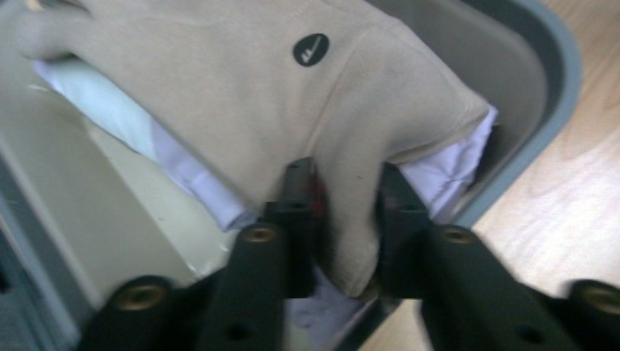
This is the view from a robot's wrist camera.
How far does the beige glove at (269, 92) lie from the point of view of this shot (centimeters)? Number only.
10.9
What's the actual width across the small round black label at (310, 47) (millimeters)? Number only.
14
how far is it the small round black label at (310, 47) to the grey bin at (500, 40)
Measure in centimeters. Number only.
7.3
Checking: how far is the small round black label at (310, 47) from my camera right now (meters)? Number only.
0.114
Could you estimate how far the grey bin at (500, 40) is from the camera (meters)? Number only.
0.120
